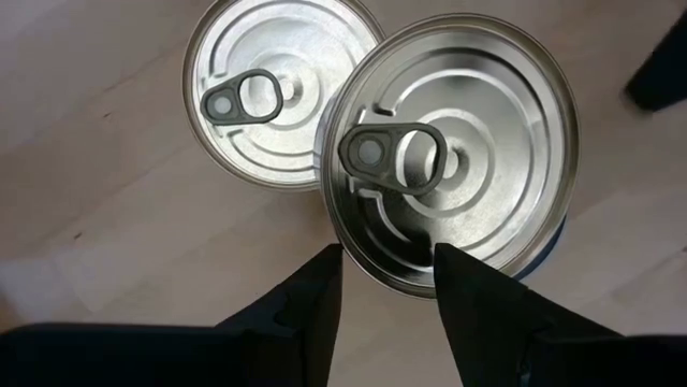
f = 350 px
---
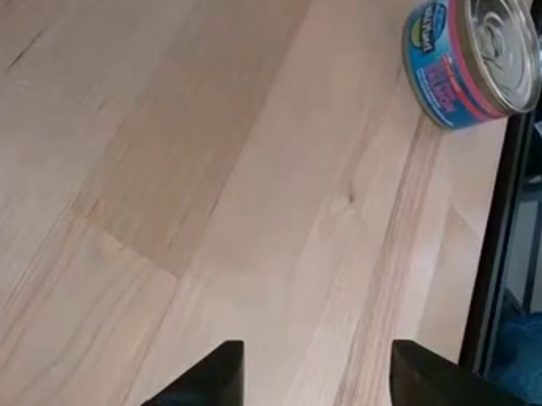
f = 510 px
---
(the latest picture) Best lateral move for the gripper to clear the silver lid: left.
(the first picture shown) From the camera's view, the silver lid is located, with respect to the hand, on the right.
